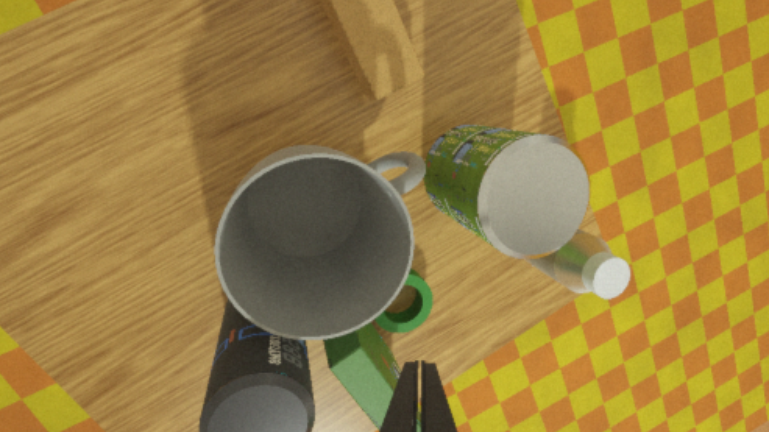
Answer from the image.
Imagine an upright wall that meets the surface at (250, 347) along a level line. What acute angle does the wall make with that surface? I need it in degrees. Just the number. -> 0
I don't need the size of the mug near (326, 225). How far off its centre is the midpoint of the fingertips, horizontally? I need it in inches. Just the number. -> 0.6
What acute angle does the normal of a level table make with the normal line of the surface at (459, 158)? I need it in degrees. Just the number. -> 90
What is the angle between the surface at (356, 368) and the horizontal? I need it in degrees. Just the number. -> 0
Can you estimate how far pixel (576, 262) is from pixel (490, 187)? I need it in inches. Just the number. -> 4.6
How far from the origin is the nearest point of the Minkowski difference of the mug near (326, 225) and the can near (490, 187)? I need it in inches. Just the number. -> 0.9
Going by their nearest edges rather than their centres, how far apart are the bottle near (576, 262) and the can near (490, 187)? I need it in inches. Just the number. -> 1.5
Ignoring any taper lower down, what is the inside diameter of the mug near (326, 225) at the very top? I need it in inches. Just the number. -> 3.6
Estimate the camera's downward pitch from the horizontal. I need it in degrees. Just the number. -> 71
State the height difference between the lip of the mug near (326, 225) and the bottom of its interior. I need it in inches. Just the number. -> 4.3
